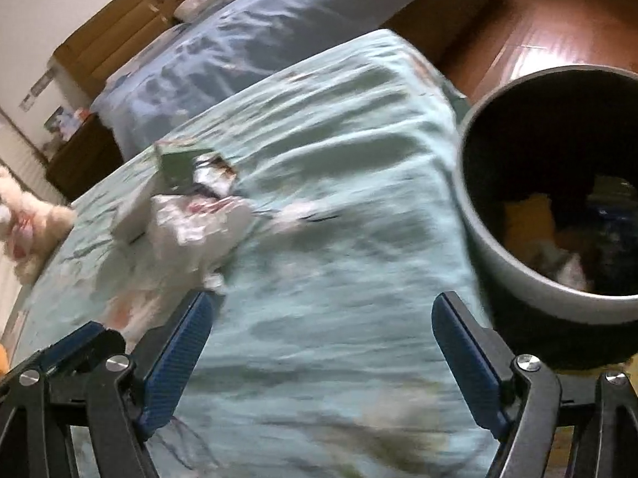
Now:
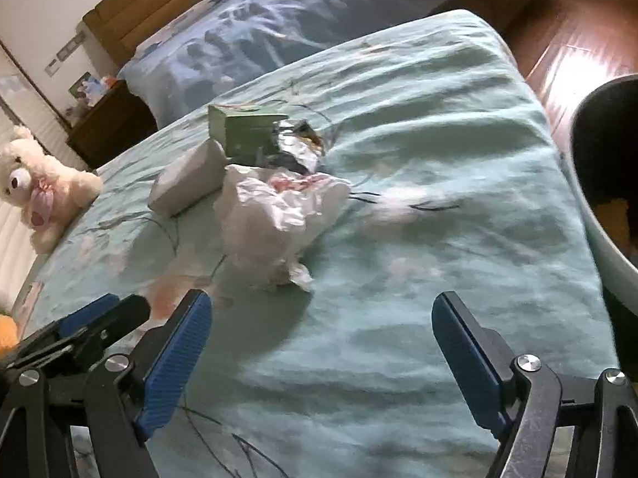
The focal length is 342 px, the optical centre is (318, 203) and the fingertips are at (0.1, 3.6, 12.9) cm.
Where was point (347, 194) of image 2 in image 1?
[252, 213]
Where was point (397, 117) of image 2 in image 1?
[304, 141]
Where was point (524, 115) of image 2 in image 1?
[409, 127]
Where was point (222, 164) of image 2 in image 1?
[156, 194]
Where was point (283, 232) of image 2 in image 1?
[183, 247]
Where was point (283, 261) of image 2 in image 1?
[194, 270]
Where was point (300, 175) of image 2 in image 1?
[214, 200]
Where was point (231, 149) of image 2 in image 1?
[168, 181]
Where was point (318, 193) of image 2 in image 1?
[224, 213]
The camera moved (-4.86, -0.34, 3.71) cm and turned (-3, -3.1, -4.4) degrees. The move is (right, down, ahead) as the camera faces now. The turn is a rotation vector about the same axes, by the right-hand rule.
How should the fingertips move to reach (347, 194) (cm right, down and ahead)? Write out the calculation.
Match in image 1: (252, 213)
Lens distortion: small
Without the rotation = (252, 213) rotated by (3, 3.1, 4.4) degrees = (271, 191)
Shift in x = 271 − 347 = -76 px
Pixels from centre = 271 − 318 = -47 px
Depth = (focal length × move right − pixels from centre × move ahead) / shift = (342 × (-4.86) − (-47) × 3.71) / (-76) = (-1662.12 − (-174.37)) / (-76) = -1487.75 / (-76) = 19.6 cm
Right of the camera = (x − centre x) × depth / focal length = (347 − 318) × 19.6 / 342 = 1.7 cm
Down from the camera = (y − centre y) × depth / focal length = (194 − 203) × 19.6 / 342 = -0.5 cm
From the fingertips = (right, down, depth) − fingertips = (1.7, -0.5, 19.6) − (0.1, 3.6, 12.9) = (1.6, -4.1, 6.7) cm
Between the fingers? no
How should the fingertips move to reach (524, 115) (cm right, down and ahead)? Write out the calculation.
Match in image 1: (409, 127)
Lens distortion: too large to triangulate
Depth ≈ 17.7 cm
Right of the camera ≈ 12.6 cm
Down from the camera ≈ -5.4 cm
From the fingertips = (right, down, depth) − fingertips = (12.6, -5.4, 17.7) − (0.1, 3.6, 12.9) = (12.5, -9.0, 4.8) cm
Between the fingers? no
